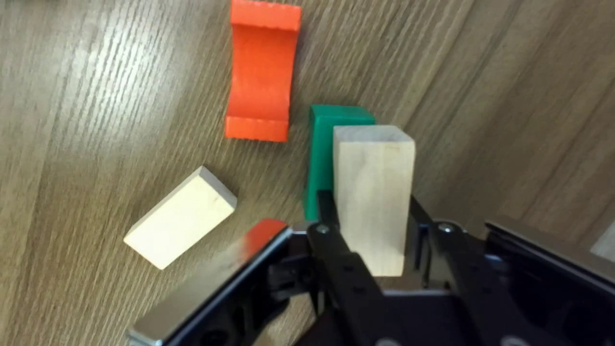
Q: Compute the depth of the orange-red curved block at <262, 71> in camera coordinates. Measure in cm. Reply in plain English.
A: That's 17.3 cm.
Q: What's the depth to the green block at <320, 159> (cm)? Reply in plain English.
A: Roughly 17.5 cm.
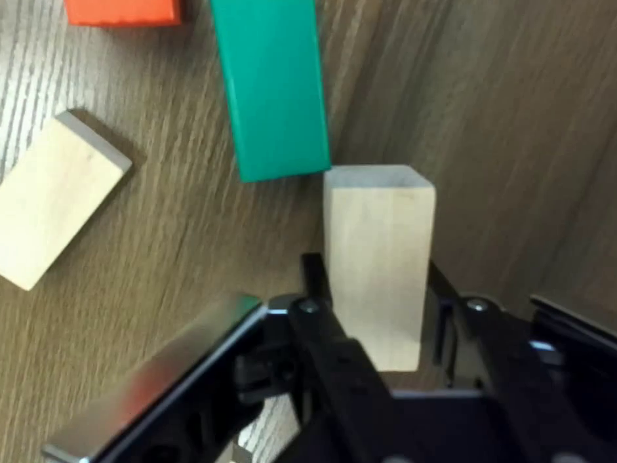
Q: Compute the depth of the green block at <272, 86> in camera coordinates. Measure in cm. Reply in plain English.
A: That's 14.8 cm.
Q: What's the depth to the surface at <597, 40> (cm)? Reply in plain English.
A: Roughly 17.8 cm.
